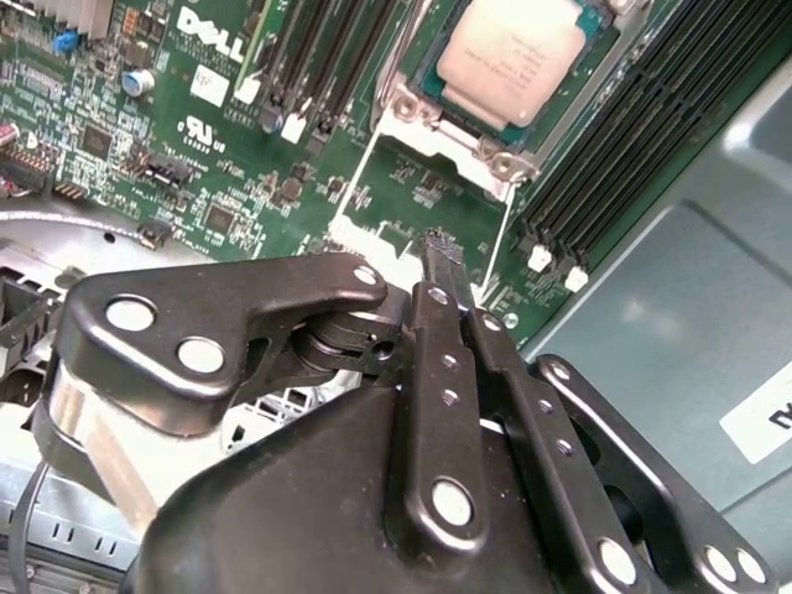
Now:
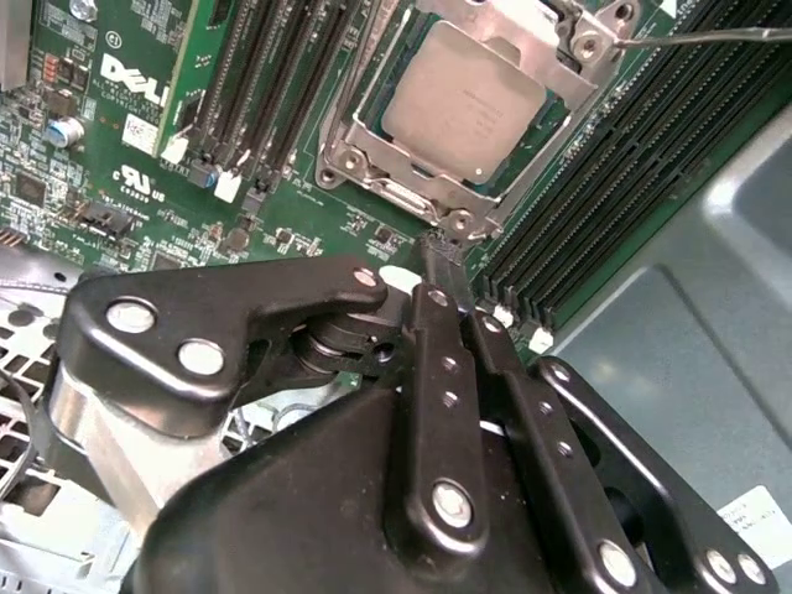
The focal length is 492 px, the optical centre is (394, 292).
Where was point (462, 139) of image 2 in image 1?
[508, 82]
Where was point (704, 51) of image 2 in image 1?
[723, 0]
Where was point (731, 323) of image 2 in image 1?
[761, 232]
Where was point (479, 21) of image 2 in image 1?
out of view
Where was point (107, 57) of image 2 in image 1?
[184, 10]
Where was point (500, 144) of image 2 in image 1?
[543, 87]
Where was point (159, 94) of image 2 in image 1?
[229, 46]
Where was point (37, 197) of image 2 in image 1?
[102, 150]
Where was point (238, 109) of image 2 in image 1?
[303, 59]
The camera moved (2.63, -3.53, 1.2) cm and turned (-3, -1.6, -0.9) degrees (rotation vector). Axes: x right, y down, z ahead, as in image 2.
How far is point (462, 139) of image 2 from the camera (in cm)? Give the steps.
Match in image 1: (508, 82)
Lens distortion: small
With the camera's turn undone = (508, 82) rotated by (3, 1.6, 0.9) degrees = (529, 51)
Disparity in y = 51 - 139 = -88 px
Pixels from centre = 51 - 292 = -241 px
Depth = (focal length * move down - pixels from centre * move ahead) / disparity = (492 * (-3.53) - (-241) * 1.2) / (-88) = (-1736.76 - (-289.2)) / (-88) = -1447.56 / (-88) = 16.4 cm
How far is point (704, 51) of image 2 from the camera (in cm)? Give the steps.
Match in image 1: (723, 0)
Lens distortion: small
With the camera's turn undone = (723, 0) rotated by (3, 1.6, 0.9) degrees = (760, -37)
Disparity in y = -37 - 51 = -88 px
Pixels from centre = -37 - 292 = -329 px
Depth = (focal length * move down - pixels from centre * move ahead) / disparity = (492 * (-3.53) - (-329) * 1.2) / (-88) = (-1736.76 - (-394.8)) / (-88) = -1341.96 / (-88) = 15.2 cm
